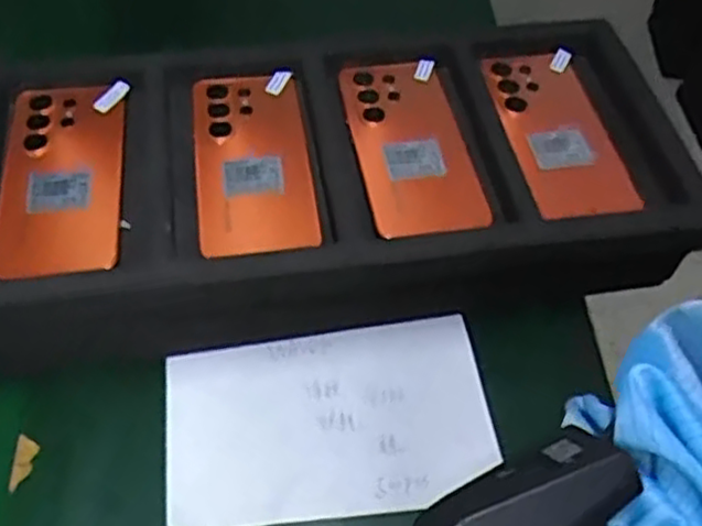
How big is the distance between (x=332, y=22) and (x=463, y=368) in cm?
74.1

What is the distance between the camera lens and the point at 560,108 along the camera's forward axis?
576 mm

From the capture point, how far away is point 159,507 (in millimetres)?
457

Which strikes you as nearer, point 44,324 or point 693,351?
point 693,351

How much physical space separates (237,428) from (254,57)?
0.933 feet

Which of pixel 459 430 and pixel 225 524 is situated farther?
pixel 459 430

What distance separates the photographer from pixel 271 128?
0.551 m

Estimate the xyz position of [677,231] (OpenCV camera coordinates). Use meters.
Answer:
(0.206, -0.020, 0.499)

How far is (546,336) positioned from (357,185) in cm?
17.6

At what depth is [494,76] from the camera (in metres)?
0.593

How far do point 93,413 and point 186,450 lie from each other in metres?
0.068

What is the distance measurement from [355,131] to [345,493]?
0.249 m

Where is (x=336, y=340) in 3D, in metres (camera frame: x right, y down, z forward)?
(-0.010, 0.054, 0.541)

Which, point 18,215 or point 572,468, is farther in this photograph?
point 18,215

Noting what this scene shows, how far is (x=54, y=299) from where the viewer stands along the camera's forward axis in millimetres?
455

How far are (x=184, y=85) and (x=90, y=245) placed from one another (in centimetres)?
15.6

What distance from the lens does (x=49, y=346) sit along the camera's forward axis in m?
0.483

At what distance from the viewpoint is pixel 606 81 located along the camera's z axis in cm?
60.5

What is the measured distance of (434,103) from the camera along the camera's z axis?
58.4 cm

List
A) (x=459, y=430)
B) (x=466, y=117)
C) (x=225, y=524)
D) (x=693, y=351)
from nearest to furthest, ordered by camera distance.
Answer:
(x=693, y=351) → (x=225, y=524) → (x=459, y=430) → (x=466, y=117)

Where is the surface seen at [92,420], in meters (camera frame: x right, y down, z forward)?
(-0.166, 0.101, 0.493)

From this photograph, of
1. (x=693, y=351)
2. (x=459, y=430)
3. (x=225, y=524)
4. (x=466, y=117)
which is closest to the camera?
(x=693, y=351)

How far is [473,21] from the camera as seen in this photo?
3.161ft
